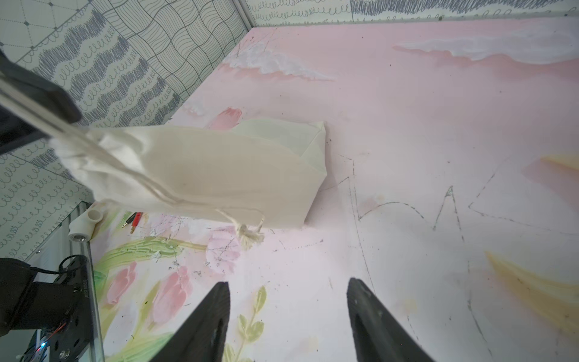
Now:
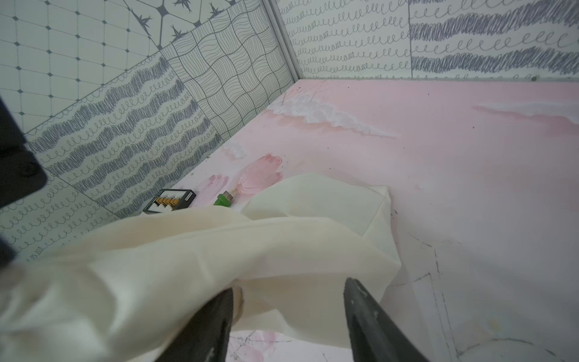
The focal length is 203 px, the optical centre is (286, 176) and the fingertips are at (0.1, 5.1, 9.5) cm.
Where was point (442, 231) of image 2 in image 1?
[359, 147]
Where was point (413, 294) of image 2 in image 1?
[338, 192]
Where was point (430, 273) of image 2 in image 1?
[348, 177]
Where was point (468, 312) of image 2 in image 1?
[368, 194]
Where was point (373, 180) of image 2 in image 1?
[315, 118]
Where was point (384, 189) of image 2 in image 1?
[321, 123]
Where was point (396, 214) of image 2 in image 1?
[330, 141]
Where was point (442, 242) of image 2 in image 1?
[358, 155]
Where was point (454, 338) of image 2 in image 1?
[358, 210]
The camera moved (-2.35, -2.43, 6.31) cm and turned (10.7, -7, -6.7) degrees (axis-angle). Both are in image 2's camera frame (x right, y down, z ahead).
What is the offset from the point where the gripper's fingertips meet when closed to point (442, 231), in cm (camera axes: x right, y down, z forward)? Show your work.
Match in image 1: (359, 147)
Lens distortion: small
With the camera's turn undone = (359, 147) rotated by (-10.7, 7, 6.7) degrees = (389, 195)
Parallax in x = 389 - 442 = -53 px
Pixels from centre = 389 - 286 = 103 px
Depth = (focal length * move right - pixels from centre * move ahead) / parallax = (203 * (-2.35) - 103 * 6.31) / (-53) = (-477.05 - 649.93) / (-53) = -1126.98 / (-53) = 21.3 cm
Right of the camera ~ 16.4 cm
Down from the camera ~ 5.4 cm
Offset = (right, down, depth) - fingertips = (16.4, 5.4, 21.3) - (0.1, 5.1, 9.5) = (16.3, 0.3, 11.8) cm
Is that point where the fingertips would close? no
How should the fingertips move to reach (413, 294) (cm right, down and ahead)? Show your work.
Match in image 1: (338, 192)
Lens distortion: small, but non-square pixels can throw off triangulation
Depth ~ 18.7 cm
Right of the camera ~ 11.8 cm
Down from the camera ~ 10.2 cm
Offset = (right, down, depth) - fingertips = (11.8, 10.2, 18.7) - (0.1, 5.1, 9.5) = (11.7, 5.1, 9.2) cm
Is that point where the fingertips would close? no
